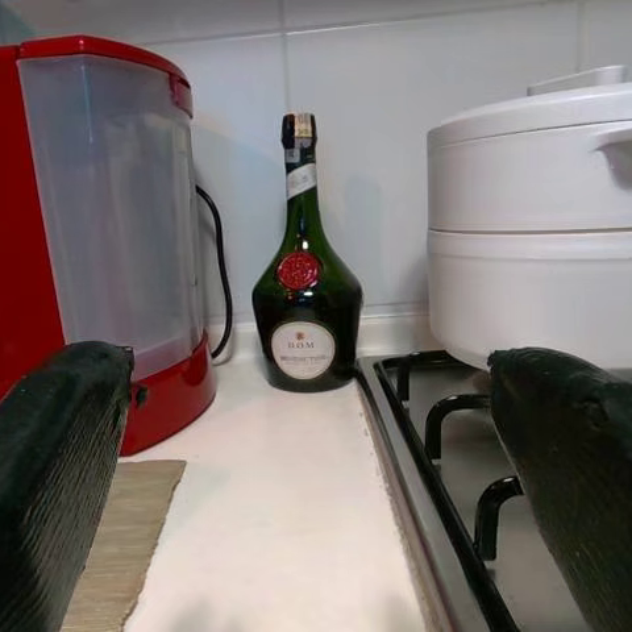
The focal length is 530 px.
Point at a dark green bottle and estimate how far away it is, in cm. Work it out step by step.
Location: (303, 283)
Opposite edges: (307, 113), (307, 390)
Span in the image = 390 - 113 = 277 px
Actual span ≈ 24.2 cm
Distance = focal length · actual span / span in the image = 530 · 24.2 / 277 = 46.3 cm
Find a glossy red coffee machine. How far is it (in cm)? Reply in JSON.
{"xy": [38, 223], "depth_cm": 34.8}
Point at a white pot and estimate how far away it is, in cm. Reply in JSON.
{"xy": [570, 223], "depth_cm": 30.4}
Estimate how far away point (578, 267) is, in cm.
30.5
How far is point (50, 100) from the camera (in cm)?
33.4
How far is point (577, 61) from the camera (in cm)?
52.3
